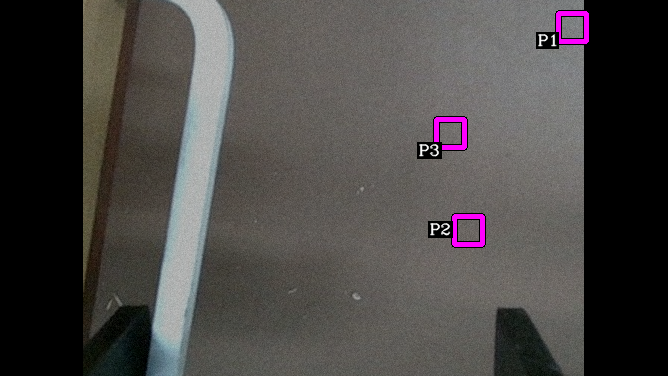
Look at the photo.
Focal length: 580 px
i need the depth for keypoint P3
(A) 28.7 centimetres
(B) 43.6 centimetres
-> (A)
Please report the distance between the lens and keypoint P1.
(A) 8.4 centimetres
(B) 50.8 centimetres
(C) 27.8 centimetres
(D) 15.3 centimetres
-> (C)
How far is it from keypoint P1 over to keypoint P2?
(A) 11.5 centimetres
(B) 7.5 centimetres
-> (A)
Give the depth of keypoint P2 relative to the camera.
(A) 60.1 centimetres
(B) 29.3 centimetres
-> (B)
